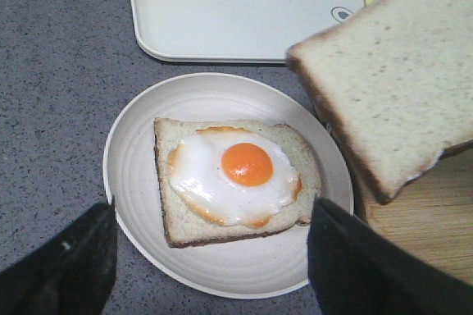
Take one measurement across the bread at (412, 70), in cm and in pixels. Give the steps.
Physical size ≈ 8.8 cm
Edge pixels: (375, 2), (454, 148)
Size in the image = √((454 - 375)² + (148 - 2)²) = 166 px
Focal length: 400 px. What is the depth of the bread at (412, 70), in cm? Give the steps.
Depth = focal length · physical size / size in the image = 400 · 8.8 / 166 = 21.2 cm
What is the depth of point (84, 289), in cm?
8.7
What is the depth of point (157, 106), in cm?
35.1
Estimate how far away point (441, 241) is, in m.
0.33
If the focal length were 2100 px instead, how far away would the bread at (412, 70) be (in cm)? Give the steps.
Depth = focal length · physical size / size in the image = 2100 · 8.8 / 166 = 111.3 cm
